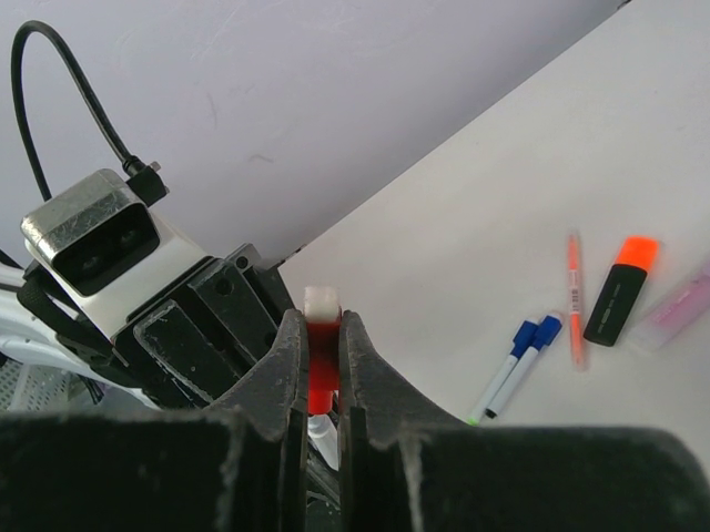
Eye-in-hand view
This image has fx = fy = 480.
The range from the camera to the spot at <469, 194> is 590 mm.
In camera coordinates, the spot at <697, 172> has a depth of 454 mm.
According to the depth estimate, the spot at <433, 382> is 453 mm from the camera.
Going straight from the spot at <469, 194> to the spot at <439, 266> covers 111 mm.
